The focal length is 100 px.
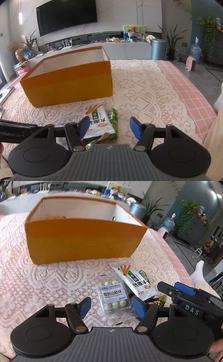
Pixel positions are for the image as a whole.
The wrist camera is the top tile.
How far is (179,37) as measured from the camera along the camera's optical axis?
1.277m

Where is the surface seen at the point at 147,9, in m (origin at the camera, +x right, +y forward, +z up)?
(0.669, 1.321, 1.500)

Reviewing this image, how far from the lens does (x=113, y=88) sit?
0.363 m

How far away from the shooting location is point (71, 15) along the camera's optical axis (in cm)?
133.7

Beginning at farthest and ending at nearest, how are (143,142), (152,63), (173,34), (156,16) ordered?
(173,34) > (156,16) > (152,63) > (143,142)

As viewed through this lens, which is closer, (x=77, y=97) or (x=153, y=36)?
(x=77, y=97)

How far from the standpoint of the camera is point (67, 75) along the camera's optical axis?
260 mm

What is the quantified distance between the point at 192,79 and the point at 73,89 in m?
1.550

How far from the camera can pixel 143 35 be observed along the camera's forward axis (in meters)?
1.579

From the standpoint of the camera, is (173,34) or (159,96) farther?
(173,34)

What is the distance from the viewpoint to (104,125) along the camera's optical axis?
20.8 centimetres

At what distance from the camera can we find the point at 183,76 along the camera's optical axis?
1.352ft

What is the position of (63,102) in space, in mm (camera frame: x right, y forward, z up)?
(-151, 314, -28)

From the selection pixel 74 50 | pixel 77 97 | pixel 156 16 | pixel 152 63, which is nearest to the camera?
pixel 77 97

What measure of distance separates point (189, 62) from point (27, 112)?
1.930 metres

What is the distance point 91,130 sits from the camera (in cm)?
19.9

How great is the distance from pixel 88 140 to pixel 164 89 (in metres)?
0.300

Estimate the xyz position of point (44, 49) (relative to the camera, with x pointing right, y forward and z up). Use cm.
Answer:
(-141.4, 179.4, 96.7)

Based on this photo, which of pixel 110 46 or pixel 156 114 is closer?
pixel 156 114

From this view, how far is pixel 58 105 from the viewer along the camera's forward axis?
313 millimetres

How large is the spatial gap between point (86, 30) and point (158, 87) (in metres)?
1.798

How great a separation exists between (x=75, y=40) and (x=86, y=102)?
1.823 meters

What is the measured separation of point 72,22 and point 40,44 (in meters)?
0.904
